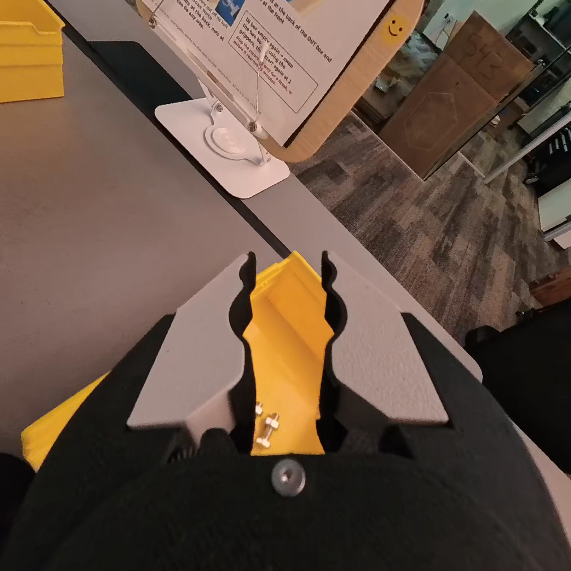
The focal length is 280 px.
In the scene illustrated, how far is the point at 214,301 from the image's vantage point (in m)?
0.100

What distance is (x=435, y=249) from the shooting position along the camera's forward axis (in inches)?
81.24

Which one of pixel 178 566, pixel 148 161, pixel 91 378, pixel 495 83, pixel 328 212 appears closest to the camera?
pixel 178 566

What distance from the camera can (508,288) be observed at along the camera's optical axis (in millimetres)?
2265

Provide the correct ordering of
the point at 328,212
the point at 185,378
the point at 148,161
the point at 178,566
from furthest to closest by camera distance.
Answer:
the point at 328,212, the point at 148,161, the point at 185,378, the point at 178,566

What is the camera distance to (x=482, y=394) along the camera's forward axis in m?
0.068

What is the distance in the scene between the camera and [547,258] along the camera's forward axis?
294.6cm

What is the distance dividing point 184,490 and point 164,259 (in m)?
0.371

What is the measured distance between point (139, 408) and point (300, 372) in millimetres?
342

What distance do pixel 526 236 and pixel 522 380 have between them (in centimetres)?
315.6

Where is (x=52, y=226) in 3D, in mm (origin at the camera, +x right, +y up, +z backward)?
(-275, 71, -343)

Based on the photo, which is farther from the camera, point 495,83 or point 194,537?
point 495,83

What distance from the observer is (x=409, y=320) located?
9.0 centimetres

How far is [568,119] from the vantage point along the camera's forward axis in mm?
2569

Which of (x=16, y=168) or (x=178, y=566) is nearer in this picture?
(x=178, y=566)

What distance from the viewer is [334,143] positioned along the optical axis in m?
2.147

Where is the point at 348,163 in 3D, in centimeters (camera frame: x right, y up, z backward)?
(47.2, 91.1, -208.4)

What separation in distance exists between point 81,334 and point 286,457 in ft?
1.097

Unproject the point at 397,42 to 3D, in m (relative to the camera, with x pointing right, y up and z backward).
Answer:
(0.119, 0.256, -0.290)

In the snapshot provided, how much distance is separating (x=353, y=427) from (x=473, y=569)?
32mm

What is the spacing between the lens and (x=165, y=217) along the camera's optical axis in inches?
16.26

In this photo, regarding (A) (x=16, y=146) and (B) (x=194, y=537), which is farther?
(A) (x=16, y=146)
